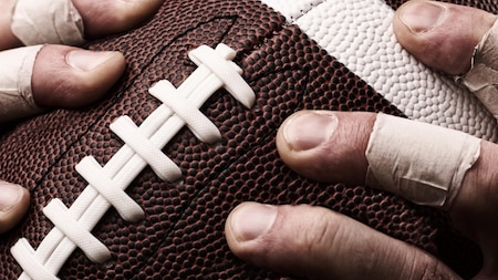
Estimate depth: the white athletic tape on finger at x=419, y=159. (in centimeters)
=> It's 28.4 cm away.
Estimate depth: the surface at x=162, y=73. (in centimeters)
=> It's 30.2 cm away.
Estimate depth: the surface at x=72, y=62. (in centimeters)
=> It's 31.0 cm away.
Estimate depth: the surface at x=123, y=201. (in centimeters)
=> It's 29.0 cm away.
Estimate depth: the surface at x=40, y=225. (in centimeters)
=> It's 30.0 cm away.
